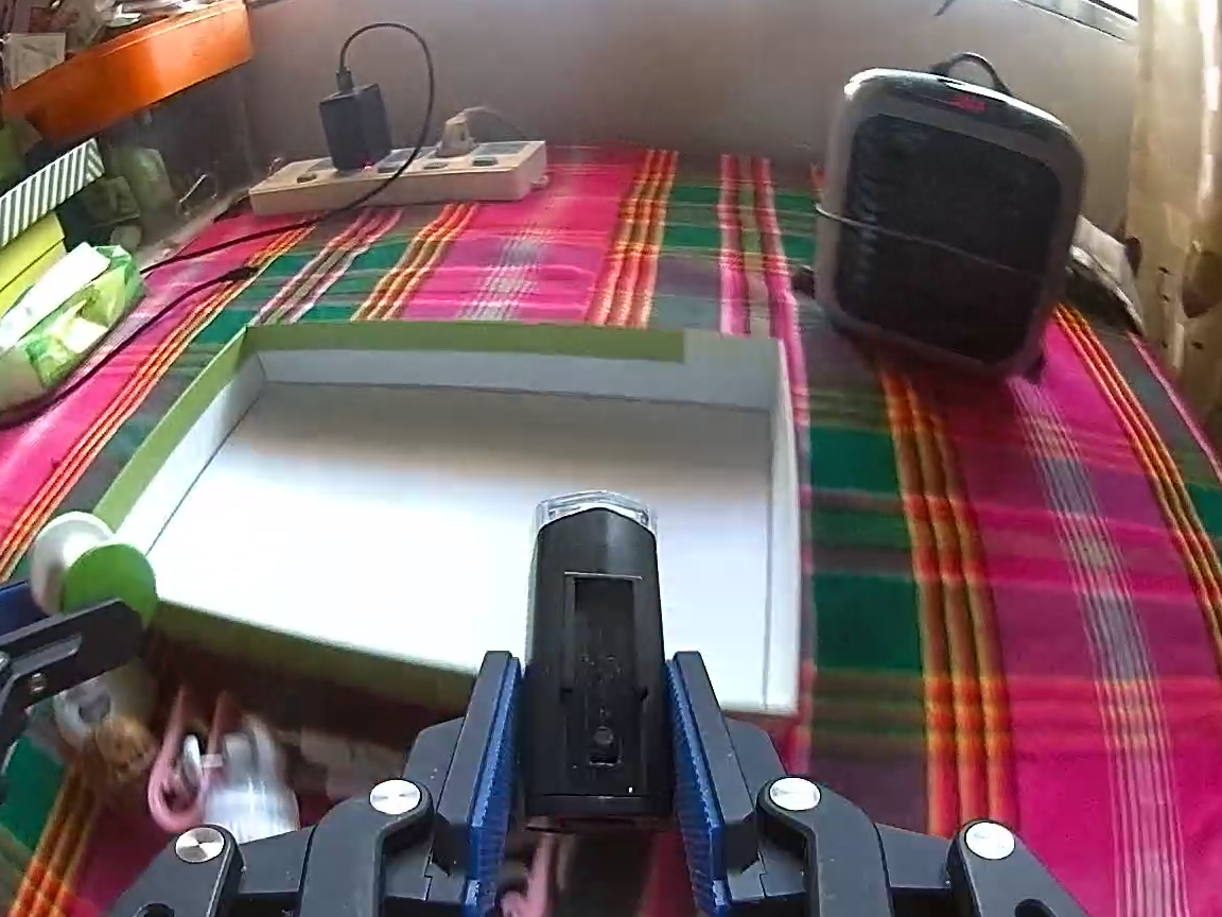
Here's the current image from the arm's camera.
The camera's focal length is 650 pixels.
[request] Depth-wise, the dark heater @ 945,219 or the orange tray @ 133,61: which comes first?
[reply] the dark heater
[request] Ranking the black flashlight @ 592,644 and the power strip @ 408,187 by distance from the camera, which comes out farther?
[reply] the power strip
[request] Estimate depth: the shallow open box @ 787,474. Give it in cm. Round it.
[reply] 19 cm
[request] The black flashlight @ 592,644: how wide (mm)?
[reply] 24 mm
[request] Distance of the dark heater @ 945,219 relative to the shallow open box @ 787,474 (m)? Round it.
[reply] 0.15 m
